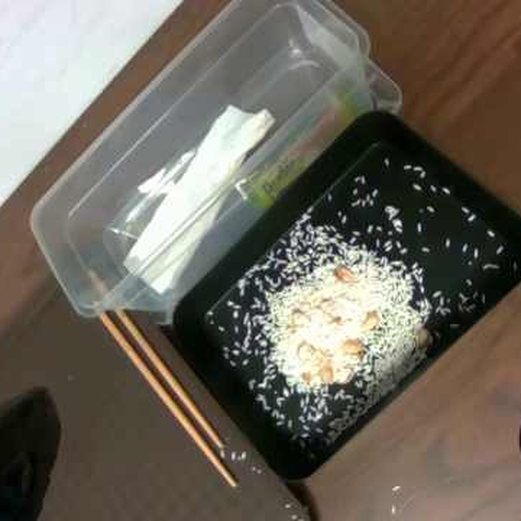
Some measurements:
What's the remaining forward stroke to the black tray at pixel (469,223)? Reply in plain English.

Along the tool axis, the black tray sits beyond the tool tip by 293mm.

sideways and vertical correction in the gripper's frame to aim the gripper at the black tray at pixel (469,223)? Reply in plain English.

Aligning the claw with the black tray at pixel (469,223) in gripper coordinates takes 151mm to the right and 63mm down.

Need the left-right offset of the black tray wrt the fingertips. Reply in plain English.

The sideways correction needed to align the end effector with the black tray is 151mm to the right.

